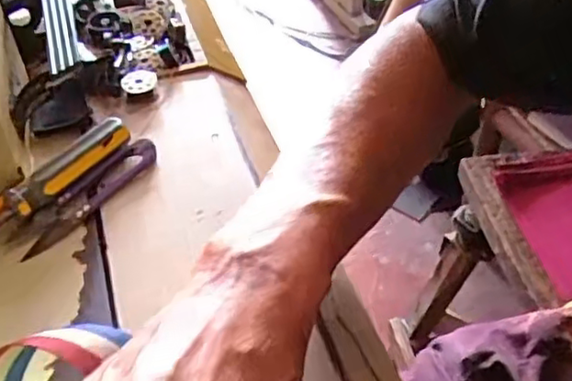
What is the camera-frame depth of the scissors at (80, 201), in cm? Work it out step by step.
Opposite edges: (20, 261), (156, 150)
Actual size across the line of sight: about 10.5 cm
Size in the image = sqrt((156 - 20)^2 + (261 - 150)^2) = 176 px
Focal length: about 630 px
Depth = focal length * actual size / size in the image = 630 * 10.5 / 176 = 37.6 cm
